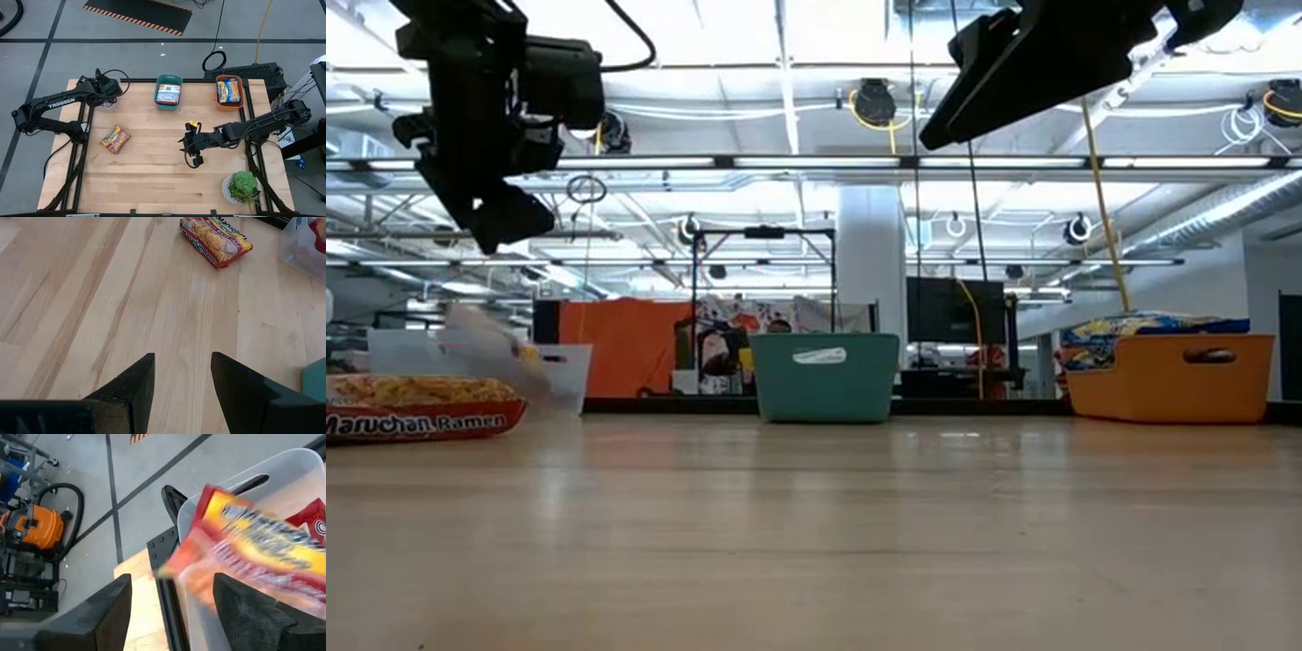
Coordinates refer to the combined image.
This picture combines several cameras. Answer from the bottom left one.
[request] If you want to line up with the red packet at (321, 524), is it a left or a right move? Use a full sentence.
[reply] In this image, the red packet at (321, 524) sits on the gripper's right.
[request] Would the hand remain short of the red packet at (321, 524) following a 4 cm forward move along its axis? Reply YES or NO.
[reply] YES
